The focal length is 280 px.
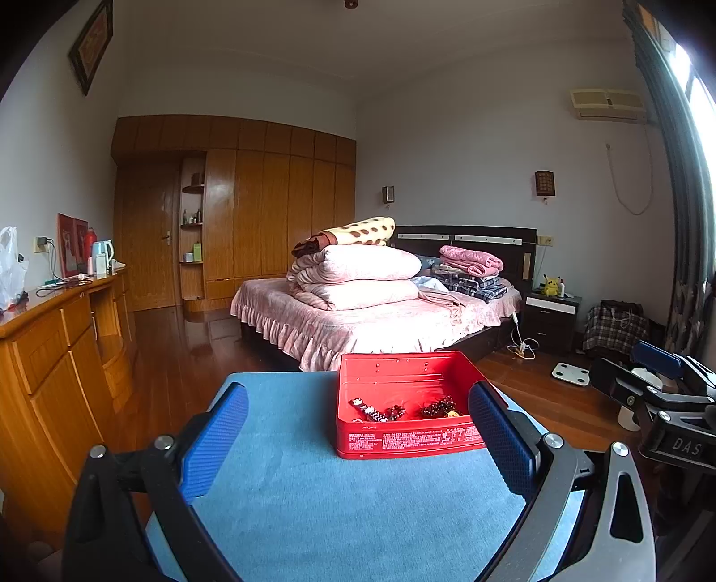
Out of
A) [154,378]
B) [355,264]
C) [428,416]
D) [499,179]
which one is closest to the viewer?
[428,416]

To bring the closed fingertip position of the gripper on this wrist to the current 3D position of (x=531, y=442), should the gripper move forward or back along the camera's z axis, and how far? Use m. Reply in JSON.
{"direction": "back", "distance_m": 0.066}

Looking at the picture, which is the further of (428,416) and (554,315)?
(554,315)

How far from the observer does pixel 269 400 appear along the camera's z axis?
47.6cm

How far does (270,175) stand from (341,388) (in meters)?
3.563

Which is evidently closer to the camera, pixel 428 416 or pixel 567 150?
pixel 428 416

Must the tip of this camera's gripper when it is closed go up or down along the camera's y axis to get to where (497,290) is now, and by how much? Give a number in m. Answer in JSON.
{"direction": "up", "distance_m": 0.142}

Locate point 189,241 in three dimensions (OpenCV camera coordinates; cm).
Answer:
(-215.3, -80.8, 298.6)

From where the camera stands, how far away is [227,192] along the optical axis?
9.685 ft

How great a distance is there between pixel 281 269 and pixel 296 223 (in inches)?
26.39

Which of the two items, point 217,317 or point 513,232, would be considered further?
point 217,317

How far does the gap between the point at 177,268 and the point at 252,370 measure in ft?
7.841

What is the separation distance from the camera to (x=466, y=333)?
1614 mm

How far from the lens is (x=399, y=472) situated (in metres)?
0.310

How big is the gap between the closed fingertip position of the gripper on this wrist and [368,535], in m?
0.222

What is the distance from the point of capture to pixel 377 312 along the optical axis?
1346 millimetres

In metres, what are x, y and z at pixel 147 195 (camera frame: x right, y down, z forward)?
(-2.852, -1.475, 2.681)

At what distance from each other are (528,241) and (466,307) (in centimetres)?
126.8

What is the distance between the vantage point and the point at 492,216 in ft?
8.160

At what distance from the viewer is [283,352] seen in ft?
4.723

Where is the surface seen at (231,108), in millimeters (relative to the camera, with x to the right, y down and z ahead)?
(-1666, -2586, 2649)

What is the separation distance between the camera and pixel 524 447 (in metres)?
0.064

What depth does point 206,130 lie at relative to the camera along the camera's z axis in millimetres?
2549

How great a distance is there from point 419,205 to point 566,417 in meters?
2.843

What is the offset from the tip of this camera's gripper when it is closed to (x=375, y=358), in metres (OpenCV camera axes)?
(0.035, 0.072, 0.414)

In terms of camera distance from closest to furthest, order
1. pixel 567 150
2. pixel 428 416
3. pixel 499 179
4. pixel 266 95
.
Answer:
pixel 428 416
pixel 567 150
pixel 499 179
pixel 266 95

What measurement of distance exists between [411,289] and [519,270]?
1.408 meters
